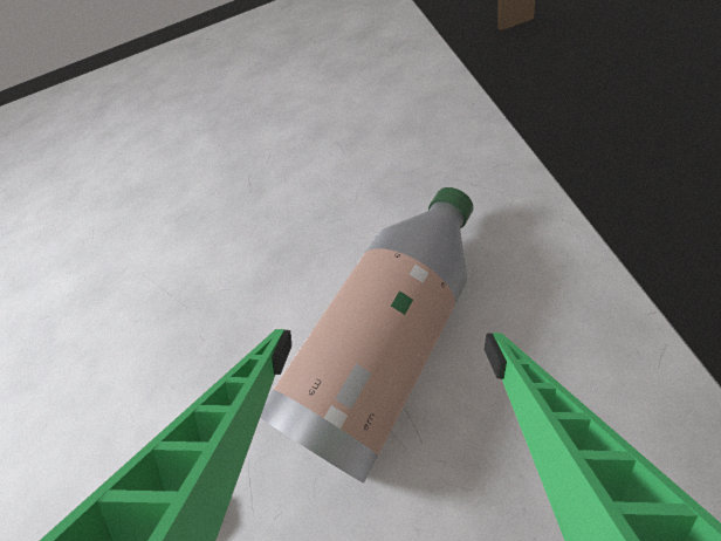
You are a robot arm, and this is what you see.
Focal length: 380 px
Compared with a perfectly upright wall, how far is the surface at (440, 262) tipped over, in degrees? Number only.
45
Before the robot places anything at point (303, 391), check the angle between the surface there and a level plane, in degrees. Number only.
4
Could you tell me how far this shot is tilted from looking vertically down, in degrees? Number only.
40
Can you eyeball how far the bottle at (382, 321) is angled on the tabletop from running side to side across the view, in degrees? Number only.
58
